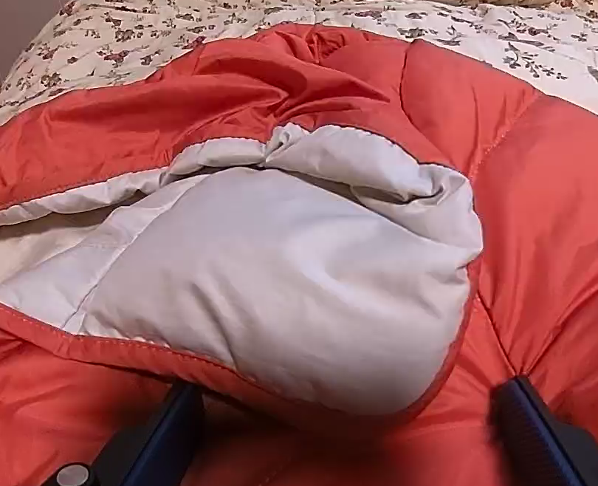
[request] What's the camera's distance to the point at <238, 392>?
[A] 18.1cm
[B] 5.4cm
[C] 9.9cm
[reply] [C]
[request] please estimate depth for the point at <530, 185>
[A] 13.3cm
[B] 23.8cm
[reply] [A]
[request] Less than 8cm between the lens and the point at <470, 258>?
[A] Yes
[B] No
[reply] [B]
[request] In the actual world, the point at <470, 258> is how far from the point at <530, 185>?
[A] 10.3cm
[B] 3.0cm
[C] 5.5cm
[reply] [C]
[request] Checking: how far is the point at <107, 211> from my camera right now?
[A] 10.1cm
[B] 24.9cm
[C] 15.9cm
[reply] [C]
